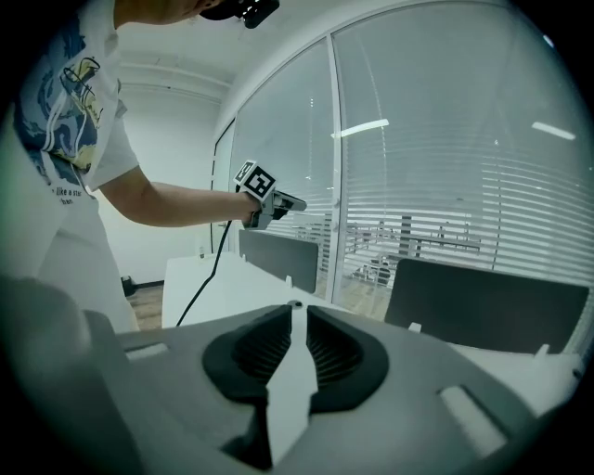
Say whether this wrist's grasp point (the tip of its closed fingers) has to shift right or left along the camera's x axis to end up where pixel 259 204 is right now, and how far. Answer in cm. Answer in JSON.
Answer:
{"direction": "left", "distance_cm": 8.5}

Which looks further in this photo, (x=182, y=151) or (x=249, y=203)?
(x=182, y=151)

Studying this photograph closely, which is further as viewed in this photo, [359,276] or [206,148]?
[206,148]

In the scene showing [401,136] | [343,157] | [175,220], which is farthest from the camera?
[343,157]

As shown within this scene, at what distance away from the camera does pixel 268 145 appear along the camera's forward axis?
2.736 ft

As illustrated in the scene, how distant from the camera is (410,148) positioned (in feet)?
1.10

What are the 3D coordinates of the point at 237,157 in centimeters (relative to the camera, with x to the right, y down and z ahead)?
(-58.0, -76.7, 118.9)

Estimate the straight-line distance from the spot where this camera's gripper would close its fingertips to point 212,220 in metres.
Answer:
0.29

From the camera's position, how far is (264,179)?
11.57 inches

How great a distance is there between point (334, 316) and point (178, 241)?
2592 mm

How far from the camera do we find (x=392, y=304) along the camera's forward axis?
1.234ft

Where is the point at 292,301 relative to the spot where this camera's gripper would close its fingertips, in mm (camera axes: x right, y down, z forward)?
(-12, 228, 471)

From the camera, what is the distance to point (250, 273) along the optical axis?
851mm

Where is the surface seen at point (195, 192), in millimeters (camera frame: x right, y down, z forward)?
(-229, -99, 267)

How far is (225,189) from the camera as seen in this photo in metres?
1.43

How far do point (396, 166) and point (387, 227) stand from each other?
0.21 m

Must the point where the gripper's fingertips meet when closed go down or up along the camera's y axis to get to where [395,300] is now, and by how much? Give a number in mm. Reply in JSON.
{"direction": "down", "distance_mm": 149}

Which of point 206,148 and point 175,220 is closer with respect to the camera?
point 175,220

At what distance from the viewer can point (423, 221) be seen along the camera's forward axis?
0.34 m

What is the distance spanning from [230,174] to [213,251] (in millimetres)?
1322

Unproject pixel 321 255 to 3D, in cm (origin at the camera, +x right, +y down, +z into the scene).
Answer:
(10.5, 8.2, 59.6)

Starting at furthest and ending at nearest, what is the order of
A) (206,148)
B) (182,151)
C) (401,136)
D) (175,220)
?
(206,148)
(182,151)
(401,136)
(175,220)

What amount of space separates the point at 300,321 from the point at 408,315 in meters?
0.36

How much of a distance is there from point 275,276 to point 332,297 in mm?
369

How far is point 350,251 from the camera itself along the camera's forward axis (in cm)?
51.4

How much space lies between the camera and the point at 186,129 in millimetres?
1634

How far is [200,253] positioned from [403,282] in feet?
4.20
